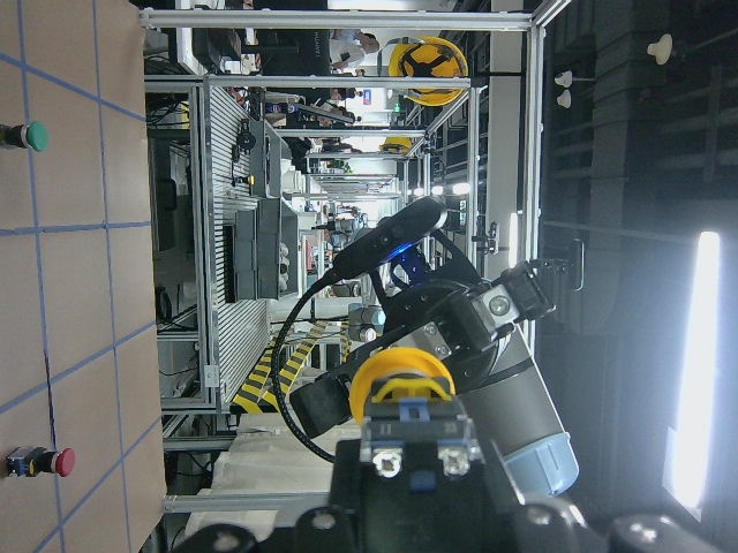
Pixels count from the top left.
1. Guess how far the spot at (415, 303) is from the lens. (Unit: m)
0.319 meters
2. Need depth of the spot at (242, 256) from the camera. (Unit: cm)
222.0 centimeters
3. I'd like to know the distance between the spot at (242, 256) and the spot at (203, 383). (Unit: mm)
544 millimeters
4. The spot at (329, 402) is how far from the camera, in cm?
26.0 centimeters
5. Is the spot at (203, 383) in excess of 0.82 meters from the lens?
yes
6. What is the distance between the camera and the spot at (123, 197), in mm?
1145 millimeters
